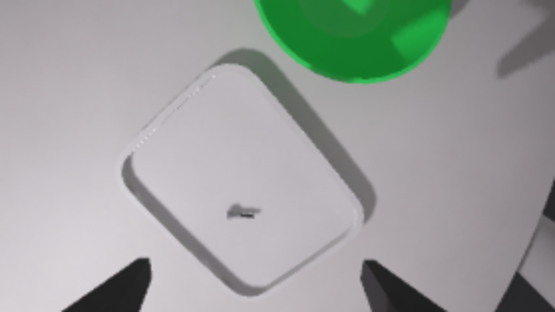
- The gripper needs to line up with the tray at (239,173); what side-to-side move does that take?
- Left 13 millimeters
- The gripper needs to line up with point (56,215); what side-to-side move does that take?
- Left 179 millimeters
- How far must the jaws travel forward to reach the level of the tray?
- 106 millimeters
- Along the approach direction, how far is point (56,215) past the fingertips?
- 112 millimeters
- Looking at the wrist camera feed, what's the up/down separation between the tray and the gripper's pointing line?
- Up 14 millimeters
